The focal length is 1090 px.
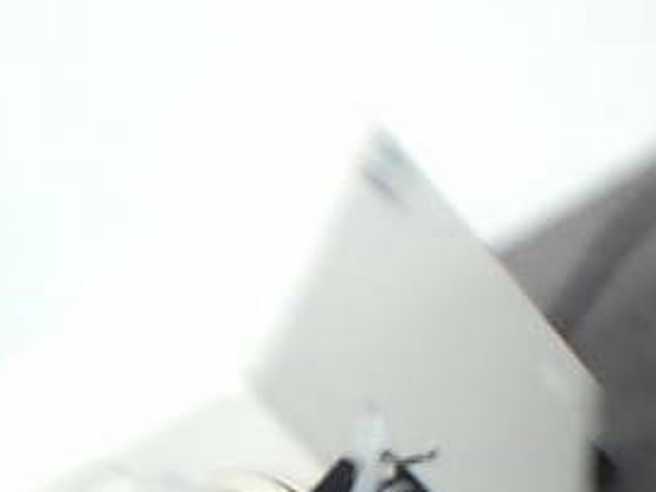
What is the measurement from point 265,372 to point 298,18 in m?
0.491

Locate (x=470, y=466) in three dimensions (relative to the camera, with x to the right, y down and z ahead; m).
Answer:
(0.054, 0.084, 0.411)

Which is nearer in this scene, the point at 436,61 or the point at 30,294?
the point at 436,61

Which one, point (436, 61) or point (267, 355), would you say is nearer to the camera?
point (267, 355)

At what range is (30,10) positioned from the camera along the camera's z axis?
2.770 ft

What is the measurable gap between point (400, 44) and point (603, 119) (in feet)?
0.514

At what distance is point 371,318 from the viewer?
1.334 ft

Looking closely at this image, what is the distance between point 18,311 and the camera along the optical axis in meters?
1.008

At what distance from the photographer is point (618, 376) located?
0.584 m

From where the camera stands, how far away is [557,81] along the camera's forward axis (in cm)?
77.6

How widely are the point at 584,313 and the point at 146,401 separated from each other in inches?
14.38

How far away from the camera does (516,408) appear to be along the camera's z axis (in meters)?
0.464

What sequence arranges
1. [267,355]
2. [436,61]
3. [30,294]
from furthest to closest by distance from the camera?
[30,294] → [436,61] → [267,355]

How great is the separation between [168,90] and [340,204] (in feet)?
1.486

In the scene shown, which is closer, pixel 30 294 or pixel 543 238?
pixel 543 238

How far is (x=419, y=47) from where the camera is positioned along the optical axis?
78.4 cm

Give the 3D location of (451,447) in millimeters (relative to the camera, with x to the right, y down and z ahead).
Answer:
(46, 76, 407)

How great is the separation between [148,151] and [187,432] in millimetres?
560

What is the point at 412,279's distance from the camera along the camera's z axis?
0.445 meters

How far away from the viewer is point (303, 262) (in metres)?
0.391

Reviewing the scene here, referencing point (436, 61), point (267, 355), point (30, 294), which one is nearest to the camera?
point (267, 355)

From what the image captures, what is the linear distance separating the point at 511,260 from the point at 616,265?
0.440 ft

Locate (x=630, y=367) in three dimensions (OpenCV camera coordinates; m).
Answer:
(0.164, 0.066, 0.583)
